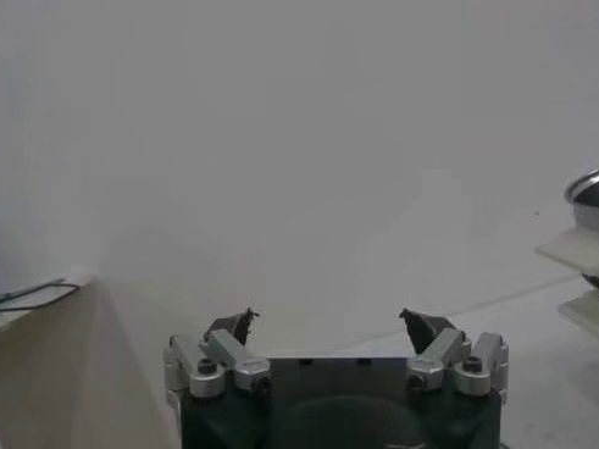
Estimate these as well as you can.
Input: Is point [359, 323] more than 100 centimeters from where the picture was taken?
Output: no
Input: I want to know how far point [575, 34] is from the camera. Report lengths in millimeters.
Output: I'd estimate 630 millimeters.
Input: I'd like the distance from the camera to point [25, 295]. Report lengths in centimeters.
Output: I'd estimate 60.8 centimeters.
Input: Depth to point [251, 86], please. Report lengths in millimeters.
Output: Roughly 634 millimeters from the viewpoint.
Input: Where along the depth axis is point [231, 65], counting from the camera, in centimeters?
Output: Close to 62.8 centimeters.
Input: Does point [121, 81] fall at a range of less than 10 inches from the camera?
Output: no
